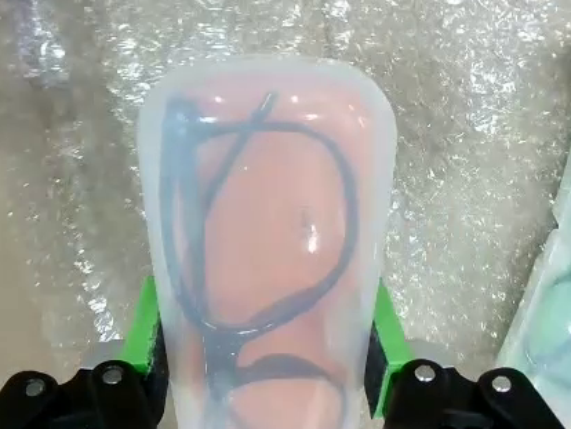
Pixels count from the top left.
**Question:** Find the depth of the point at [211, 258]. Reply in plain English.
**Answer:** Seen from the camera, the point at [211, 258] lies at a depth of 0.117 m.

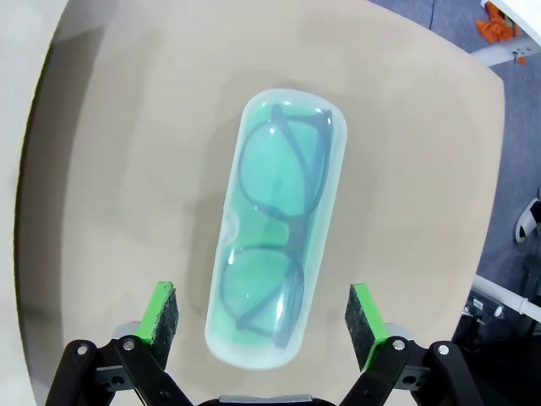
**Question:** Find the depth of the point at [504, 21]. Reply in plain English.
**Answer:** Seen from the camera, the point at [504, 21] lies at a depth of 1.000 m.

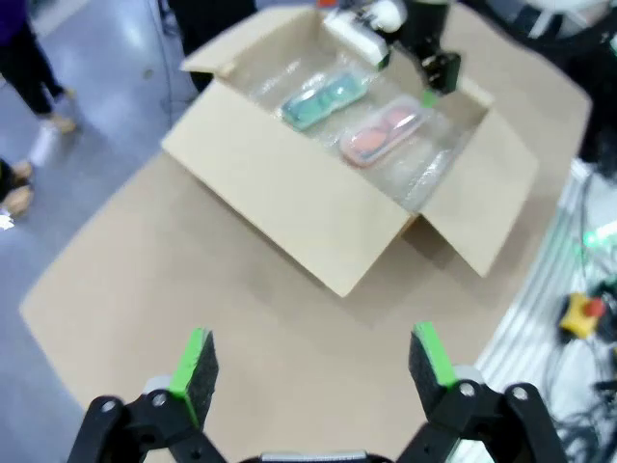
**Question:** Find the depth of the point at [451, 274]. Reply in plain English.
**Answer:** Seen from the camera, the point at [451, 274] lies at a depth of 0.491 m.

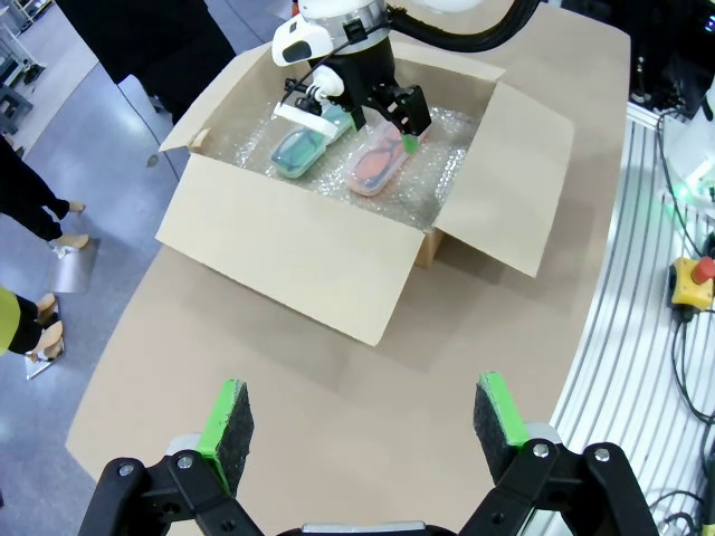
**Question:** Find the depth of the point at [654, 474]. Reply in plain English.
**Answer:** Seen from the camera, the point at [654, 474] lies at a depth of 0.463 m.

